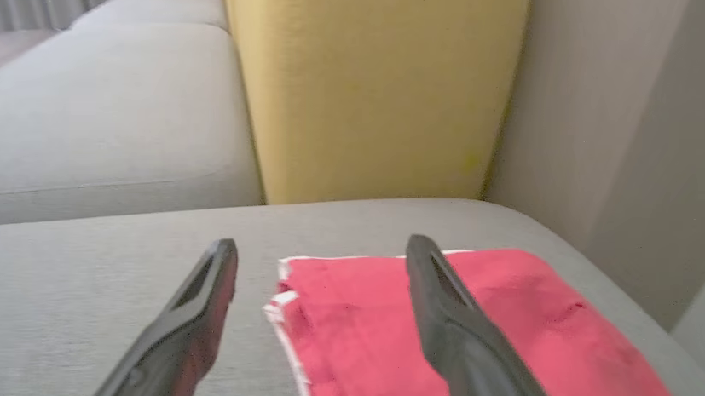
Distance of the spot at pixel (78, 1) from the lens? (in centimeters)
Roughly 302.4 centimeters
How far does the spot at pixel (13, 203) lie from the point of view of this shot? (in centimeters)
Roughly 48.0 centimeters
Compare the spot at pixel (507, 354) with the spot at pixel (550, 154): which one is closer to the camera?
The spot at pixel (507, 354)
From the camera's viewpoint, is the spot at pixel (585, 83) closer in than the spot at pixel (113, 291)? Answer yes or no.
No
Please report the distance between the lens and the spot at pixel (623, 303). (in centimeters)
Roughly 36.5 centimeters
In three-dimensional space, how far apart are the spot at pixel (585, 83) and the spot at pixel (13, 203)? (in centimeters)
Roughly 67.7 centimeters
